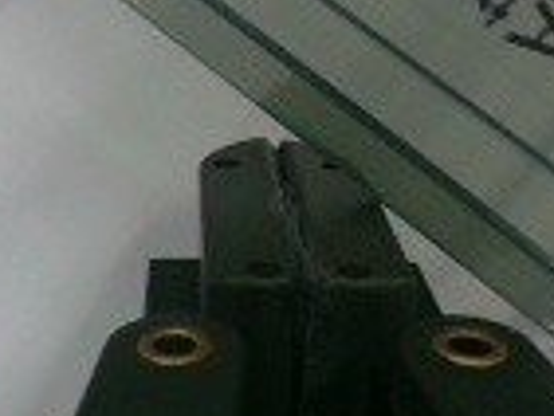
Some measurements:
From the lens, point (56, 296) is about 0.112 metres away.
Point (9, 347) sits 0.110 metres from the camera.
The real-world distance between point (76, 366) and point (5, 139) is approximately 0.038 metres.
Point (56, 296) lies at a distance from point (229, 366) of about 0.046 metres.
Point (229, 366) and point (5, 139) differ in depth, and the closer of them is point (229, 366).
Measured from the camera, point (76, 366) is 0.105 metres away.
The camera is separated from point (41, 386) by 0.106 metres.
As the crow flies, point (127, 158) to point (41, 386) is 0.032 metres.
